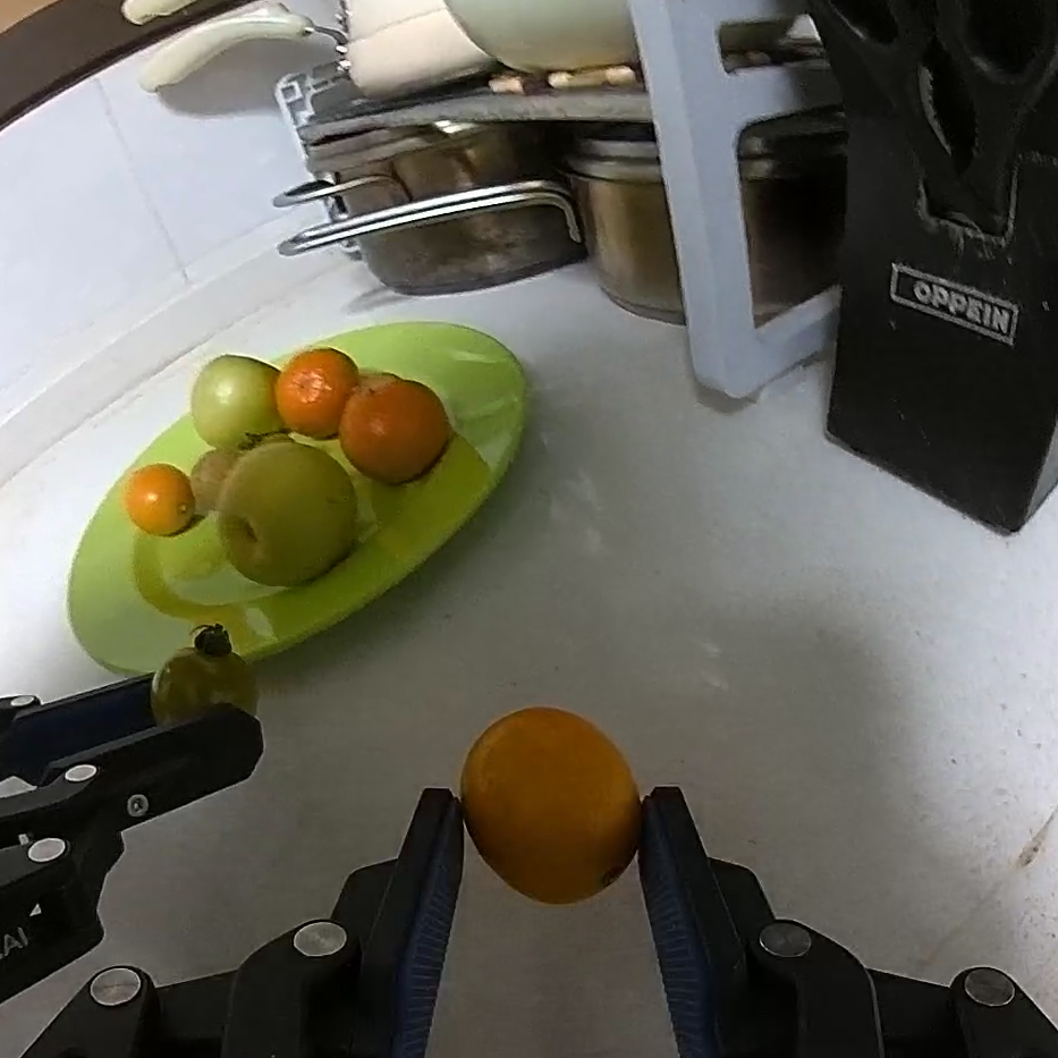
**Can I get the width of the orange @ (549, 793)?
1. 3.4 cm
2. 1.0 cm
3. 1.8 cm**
1

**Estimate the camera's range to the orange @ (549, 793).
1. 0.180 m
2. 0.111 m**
2

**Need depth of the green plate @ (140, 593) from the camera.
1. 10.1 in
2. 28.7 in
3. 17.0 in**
1

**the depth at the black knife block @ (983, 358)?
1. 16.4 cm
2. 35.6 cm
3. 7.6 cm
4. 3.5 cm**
1

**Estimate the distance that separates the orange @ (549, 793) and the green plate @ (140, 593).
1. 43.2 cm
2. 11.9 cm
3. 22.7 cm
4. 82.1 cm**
3

